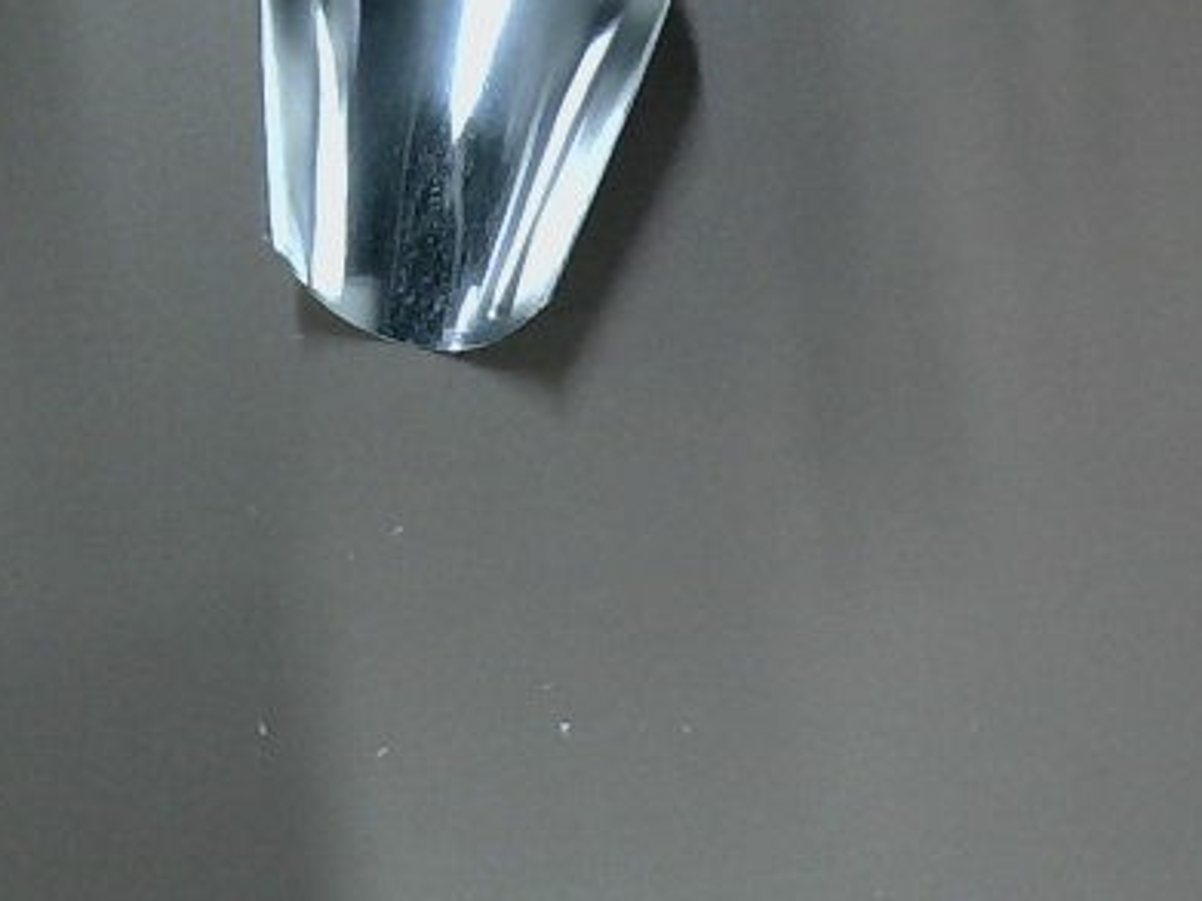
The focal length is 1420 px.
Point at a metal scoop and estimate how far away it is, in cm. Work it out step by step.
Pixel: (462, 23)
Edge pixels: (265, 110), (625, 110)
Span in the image = 625 - 265 = 360 px
True span ≈ 8.4 cm
Distance from the camera = focal length * true span / span in the image = 1420 * 8.4 / 360 = 33.1 cm
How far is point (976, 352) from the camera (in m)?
0.360
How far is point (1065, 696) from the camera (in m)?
0.361
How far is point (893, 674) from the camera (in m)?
0.359
